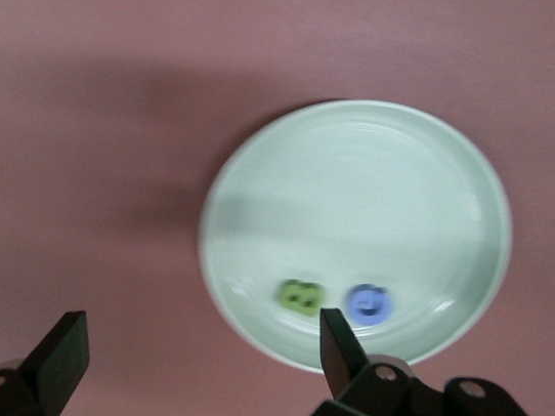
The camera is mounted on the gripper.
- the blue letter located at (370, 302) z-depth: 28.6 cm.
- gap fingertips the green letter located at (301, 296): 14.5 cm.
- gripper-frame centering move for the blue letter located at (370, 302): Right: 11.4 cm; down: 4.9 cm.
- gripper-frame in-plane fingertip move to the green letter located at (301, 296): Right: 6.4 cm; down: 4.6 cm.
